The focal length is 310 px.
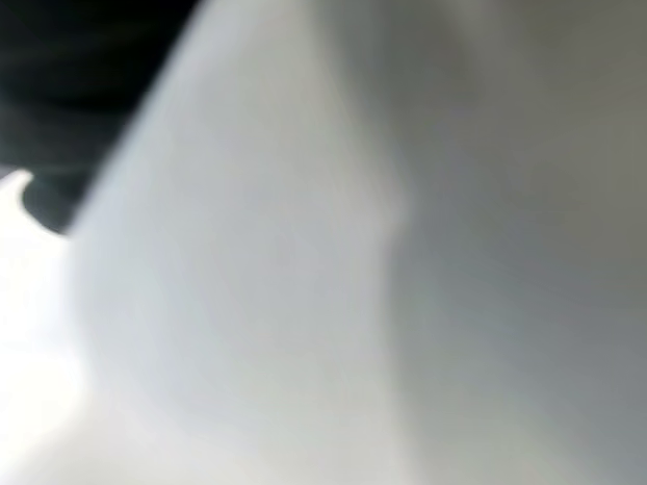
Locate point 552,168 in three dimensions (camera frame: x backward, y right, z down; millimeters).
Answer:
(-135, 96, -31)

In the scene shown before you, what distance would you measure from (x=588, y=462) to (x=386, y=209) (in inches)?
5.77

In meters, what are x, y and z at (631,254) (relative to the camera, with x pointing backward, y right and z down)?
(-0.127, 0.123, 0.005)

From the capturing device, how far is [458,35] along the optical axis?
143 millimetres

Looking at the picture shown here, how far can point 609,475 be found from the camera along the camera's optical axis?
13.5cm

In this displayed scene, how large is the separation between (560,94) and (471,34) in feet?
0.147

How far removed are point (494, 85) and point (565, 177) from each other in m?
0.049

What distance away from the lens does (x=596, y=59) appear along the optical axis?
125 mm

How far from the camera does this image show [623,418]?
132mm

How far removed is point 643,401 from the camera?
129mm

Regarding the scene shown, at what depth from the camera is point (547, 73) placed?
0.133 m

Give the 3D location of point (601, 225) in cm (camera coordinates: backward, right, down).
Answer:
(-13.0, 11.3, -0.7)

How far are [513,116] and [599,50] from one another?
0.118ft

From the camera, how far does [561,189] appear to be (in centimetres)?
13.4

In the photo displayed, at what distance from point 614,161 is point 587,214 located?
0.87 inches

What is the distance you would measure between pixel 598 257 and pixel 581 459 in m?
0.092

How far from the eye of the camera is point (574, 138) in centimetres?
13.1

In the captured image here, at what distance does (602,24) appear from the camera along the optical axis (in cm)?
12.3
